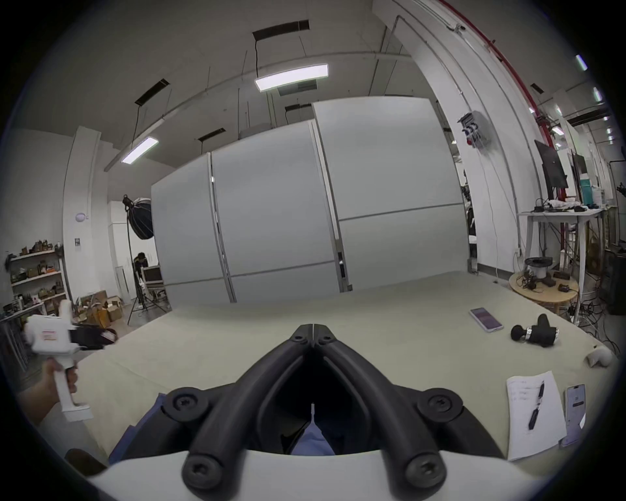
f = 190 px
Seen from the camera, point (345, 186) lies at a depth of 1.4 metres.
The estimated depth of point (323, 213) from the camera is 1.4 metres.
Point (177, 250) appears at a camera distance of 1.6 metres.
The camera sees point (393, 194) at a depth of 1.3 metres.
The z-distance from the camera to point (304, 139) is 1.4 metres.
